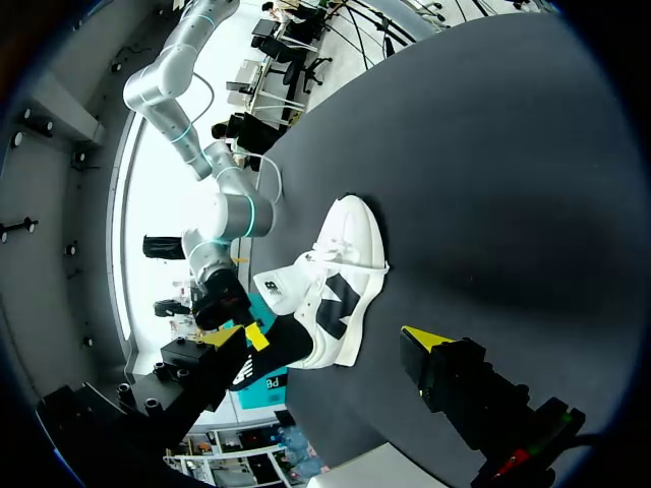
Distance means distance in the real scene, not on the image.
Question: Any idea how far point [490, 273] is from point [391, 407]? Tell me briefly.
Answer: Best guess: 23.9 centimetres.

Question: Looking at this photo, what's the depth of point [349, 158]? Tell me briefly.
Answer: Around 38.5 centimetres.

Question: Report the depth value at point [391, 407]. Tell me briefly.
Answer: Its depth is about 24.9 centimetres.

